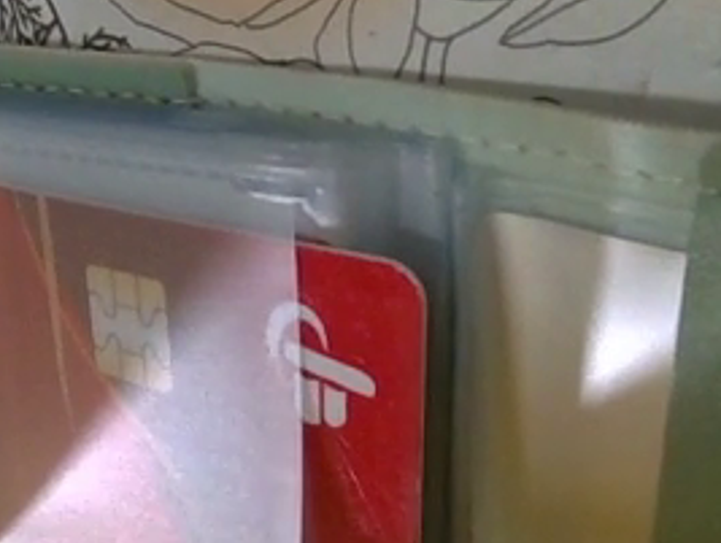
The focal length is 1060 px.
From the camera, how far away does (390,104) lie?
0.267 ft

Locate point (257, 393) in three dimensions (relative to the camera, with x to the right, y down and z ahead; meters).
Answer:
(-0.008, 0.010, 0.085)

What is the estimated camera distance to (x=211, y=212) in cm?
8.0

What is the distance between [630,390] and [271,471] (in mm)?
29

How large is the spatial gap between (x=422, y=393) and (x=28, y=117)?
4.2cm

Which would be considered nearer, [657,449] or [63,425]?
[657,449]

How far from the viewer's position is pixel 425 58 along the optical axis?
0.264 feet

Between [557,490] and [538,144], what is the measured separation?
0.089 ft

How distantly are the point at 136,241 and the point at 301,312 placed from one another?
1.6cm

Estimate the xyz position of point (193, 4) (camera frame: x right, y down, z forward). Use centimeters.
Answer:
(-1.5, -2.3, 9.0)

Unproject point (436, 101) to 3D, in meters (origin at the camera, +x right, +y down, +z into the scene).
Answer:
(0.005, -0.013, 0.079)

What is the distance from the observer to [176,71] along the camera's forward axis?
3.65 inches

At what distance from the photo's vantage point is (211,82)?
0.091 metres

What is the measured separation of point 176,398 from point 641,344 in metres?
0.038

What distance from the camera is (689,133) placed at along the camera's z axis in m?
0.070

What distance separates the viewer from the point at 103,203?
0.280ft

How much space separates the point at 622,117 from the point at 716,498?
27 millimetres

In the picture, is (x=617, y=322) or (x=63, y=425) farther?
(x=63, y=425)

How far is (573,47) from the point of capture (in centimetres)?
7.4

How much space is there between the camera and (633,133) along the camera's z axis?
0.072 meters

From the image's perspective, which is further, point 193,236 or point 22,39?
point 22,39
